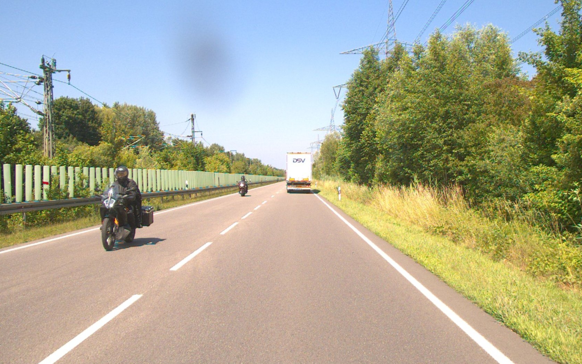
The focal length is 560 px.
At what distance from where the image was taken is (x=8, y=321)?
20.0 ft

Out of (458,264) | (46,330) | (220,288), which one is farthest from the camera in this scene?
(458,264)

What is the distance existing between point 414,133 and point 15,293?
24728mm

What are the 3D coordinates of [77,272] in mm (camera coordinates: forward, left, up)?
(9242, 3473, -1402)

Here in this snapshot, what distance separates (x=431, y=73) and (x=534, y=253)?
18601mm

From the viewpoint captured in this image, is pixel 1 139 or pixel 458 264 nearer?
pixel 458 264

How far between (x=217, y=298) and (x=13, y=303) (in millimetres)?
2450

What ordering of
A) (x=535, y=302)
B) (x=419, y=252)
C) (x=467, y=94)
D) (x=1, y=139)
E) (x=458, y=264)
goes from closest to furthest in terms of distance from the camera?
(x=535, y=302) → (x=458, y=264) → (x=419, y=252) → (x=1, y=139) → (x=467, y=94)

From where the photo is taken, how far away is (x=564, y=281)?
857 cm

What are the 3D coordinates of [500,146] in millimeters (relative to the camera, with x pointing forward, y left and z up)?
(20040, -7580, 1231)

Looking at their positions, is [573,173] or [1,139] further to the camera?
[1,139]

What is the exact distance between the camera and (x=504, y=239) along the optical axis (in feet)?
38.3

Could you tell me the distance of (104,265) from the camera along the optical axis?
32.3 feet

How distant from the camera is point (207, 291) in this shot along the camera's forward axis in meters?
7.71

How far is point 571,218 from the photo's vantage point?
13061 millimetres

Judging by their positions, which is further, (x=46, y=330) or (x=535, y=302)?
(x=535, y=302)

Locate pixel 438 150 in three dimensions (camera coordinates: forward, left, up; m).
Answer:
(25.56, -6.80, 1.39)

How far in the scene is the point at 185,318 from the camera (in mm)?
6194

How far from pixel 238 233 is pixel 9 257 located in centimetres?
634

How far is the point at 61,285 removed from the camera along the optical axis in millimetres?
8144

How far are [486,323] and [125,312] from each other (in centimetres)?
404

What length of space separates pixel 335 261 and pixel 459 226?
5150 millimetres

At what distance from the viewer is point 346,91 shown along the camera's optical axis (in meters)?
45.9
